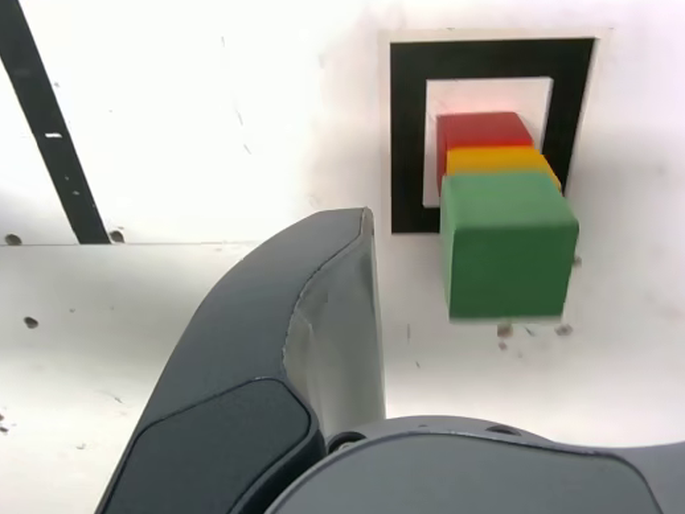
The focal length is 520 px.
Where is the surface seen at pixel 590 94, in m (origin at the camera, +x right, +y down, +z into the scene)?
(0.124, -0.081, 0.251)

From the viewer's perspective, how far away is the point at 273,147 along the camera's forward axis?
0.277 metres

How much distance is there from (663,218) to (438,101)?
0.491 feet

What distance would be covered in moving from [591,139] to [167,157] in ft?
0.741

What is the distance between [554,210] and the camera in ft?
0.582

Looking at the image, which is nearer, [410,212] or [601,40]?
[601,40]

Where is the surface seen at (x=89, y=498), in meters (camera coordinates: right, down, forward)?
(-0.231, 0.221, 0.477)

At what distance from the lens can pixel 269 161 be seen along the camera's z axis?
0.281m

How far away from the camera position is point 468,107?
0.259 meters

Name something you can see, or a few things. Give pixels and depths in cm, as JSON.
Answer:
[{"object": "green cube", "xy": [515, 247], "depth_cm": 17.8}, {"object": "red cube", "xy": [482, 131], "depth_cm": 24.2}, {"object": "yellow cube", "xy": [495, 159], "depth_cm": 21.7}]

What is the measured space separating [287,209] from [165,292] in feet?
0.339

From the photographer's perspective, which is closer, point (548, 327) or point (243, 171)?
point (243, 171)

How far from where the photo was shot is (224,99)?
0.865 feet

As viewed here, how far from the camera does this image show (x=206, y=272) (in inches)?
12.78

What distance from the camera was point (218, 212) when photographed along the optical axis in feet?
0.985

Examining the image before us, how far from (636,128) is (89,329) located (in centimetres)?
35.8

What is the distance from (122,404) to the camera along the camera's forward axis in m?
0.400

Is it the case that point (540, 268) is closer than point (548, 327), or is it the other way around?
point (540, 268)
